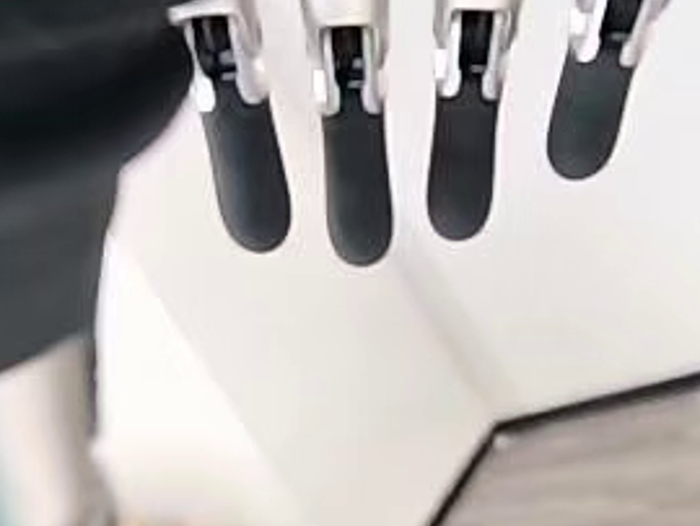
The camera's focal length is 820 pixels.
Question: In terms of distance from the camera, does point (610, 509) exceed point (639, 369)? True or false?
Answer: false

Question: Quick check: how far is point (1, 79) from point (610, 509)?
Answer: about 1788 millimetres

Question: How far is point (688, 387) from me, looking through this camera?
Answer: about 1857 millimetres

